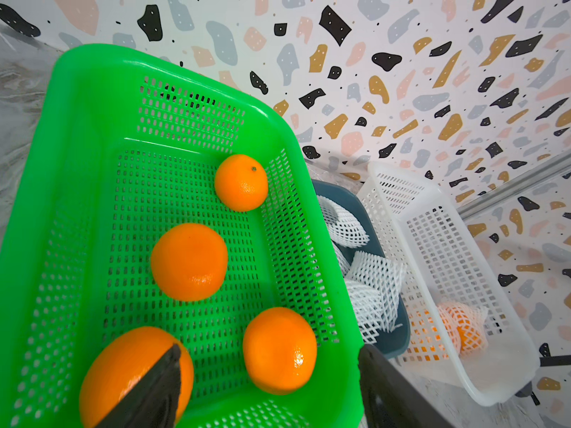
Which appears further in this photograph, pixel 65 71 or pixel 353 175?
pixel 353 175

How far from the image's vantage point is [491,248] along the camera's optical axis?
0.704 metres

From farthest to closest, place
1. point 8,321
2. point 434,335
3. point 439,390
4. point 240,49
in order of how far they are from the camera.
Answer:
1. point 439,390
2. point 240,49
3. point 434,335
4. point 8,321

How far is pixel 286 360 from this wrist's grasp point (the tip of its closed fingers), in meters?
0.138

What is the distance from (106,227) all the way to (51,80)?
0.416 feet

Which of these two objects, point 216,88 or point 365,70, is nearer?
point 216,88

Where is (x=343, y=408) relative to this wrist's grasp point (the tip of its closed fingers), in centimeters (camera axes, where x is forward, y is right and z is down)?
(10.2, 5.3, 9.5)

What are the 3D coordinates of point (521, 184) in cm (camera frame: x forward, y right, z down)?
(66.6, 60.5, -7.0)

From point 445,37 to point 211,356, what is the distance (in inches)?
20.55

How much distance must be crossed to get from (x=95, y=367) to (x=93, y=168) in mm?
183

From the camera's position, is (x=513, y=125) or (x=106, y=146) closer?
(x=106, y=146)

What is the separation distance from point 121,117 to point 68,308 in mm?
200

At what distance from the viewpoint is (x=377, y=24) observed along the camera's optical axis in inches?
14.39

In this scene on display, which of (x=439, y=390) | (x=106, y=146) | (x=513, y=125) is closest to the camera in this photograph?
(x=106, y=146)

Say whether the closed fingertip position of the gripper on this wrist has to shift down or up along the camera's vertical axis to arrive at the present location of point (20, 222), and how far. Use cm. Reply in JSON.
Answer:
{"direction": "up", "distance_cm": 4.9}

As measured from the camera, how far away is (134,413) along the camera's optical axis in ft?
0.194

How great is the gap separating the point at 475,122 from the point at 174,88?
57.0 cm

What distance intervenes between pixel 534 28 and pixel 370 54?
0.780 feet

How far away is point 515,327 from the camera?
0.428 metres

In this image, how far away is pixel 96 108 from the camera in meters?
0.244

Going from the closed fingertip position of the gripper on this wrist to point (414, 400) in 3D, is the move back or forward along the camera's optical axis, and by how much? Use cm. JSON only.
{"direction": "back", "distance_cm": 2.7}

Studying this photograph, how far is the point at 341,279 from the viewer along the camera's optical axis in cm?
25.4

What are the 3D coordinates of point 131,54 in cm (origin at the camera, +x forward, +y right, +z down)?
(24.7, -16.2, -15.7)

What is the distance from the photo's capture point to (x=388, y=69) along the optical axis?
0.419 meters

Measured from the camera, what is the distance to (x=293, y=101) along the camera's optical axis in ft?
1.451

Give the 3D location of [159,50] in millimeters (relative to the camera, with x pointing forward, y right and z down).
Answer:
(344, -184, -222)

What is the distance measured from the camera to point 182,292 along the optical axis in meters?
0.210
